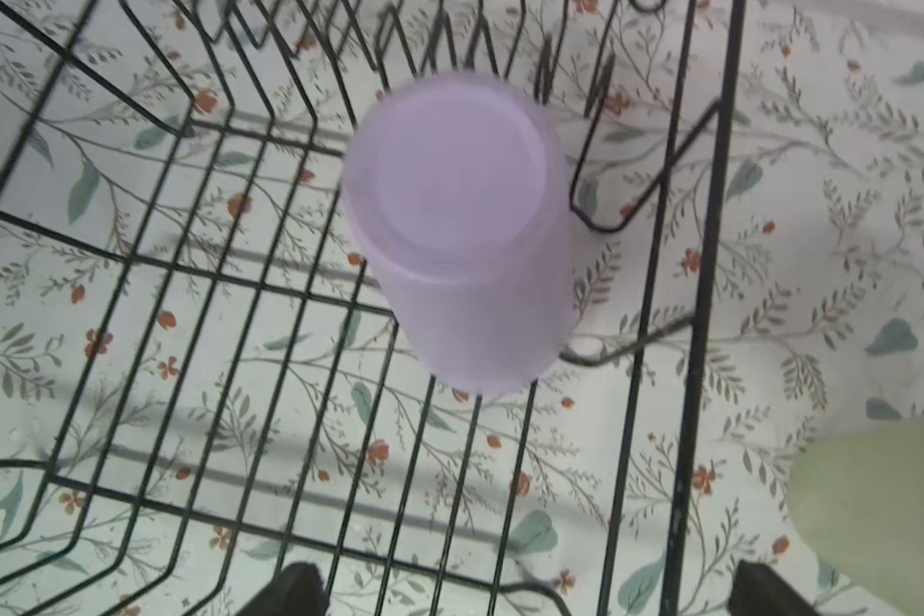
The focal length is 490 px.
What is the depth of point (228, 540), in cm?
25.4
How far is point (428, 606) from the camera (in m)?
0.246
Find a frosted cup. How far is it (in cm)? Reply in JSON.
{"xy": [454, 160], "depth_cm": 13.4}
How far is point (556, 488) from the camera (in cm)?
25.9
